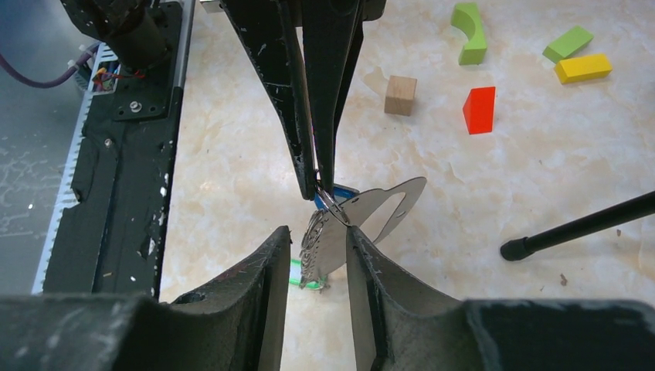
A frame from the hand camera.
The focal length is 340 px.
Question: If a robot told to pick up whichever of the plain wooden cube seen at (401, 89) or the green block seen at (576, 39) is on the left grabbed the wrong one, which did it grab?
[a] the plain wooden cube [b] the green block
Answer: b

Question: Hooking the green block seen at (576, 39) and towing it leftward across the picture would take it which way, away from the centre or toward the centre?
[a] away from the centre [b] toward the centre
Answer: b

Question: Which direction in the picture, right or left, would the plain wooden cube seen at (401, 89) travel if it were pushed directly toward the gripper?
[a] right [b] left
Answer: b

